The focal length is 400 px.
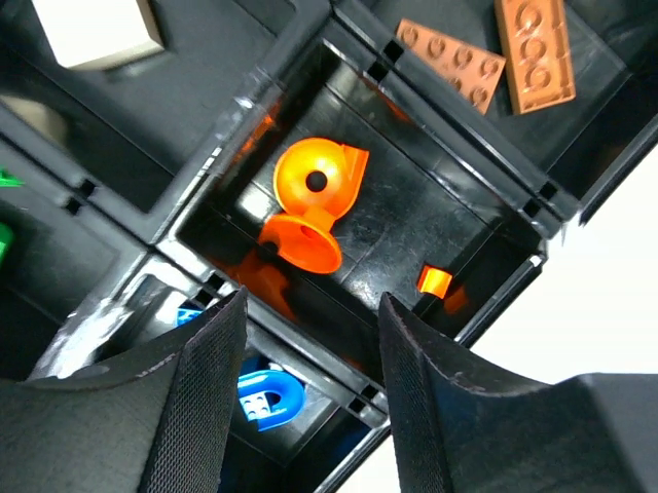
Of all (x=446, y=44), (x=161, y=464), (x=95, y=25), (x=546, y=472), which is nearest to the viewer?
(x=546, y=472)

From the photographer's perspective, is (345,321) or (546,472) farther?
(345,321)

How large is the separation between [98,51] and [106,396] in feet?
0.670

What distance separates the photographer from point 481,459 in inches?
2.29

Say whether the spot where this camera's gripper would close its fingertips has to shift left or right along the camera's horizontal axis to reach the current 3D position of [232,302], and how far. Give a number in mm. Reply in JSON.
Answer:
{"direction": "left", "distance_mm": 25}

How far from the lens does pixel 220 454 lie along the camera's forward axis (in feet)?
0.394

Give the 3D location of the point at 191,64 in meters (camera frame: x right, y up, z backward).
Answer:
(-0.077, 0.105, -0.225)

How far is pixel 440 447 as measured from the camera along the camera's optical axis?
2.82 inches

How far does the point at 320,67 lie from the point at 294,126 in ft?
0.187

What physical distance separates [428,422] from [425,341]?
0.020 metres

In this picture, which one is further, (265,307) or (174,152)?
(174,152)

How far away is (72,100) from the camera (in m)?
0.226

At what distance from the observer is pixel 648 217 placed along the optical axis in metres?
0.257

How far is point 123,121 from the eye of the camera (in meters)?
0.232

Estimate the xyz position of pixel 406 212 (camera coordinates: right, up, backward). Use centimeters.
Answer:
(4.9, 2.3, -25.0)

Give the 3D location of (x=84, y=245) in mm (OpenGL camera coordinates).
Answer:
(-151, 2, -248)

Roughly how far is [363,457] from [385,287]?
10.8cm

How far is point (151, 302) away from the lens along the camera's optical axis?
25.1 cm

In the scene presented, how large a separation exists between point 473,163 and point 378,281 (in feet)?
0.364

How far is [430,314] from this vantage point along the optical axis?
0.847ft

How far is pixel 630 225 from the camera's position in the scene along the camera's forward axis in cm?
25.8

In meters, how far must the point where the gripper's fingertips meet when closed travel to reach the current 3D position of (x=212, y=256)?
0.059

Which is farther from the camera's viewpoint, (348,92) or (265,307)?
(348,92)

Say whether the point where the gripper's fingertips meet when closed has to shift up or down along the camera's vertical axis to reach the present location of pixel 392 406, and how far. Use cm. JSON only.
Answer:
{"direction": "down", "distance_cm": 3.1}

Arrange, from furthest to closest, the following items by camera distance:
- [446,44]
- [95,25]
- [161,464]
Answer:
[446,44], [95,25], [161,464]

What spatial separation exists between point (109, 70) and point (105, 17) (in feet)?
0.111

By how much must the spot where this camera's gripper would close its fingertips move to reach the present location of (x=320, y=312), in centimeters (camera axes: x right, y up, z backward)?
(0.2, -1.7, -7.2)
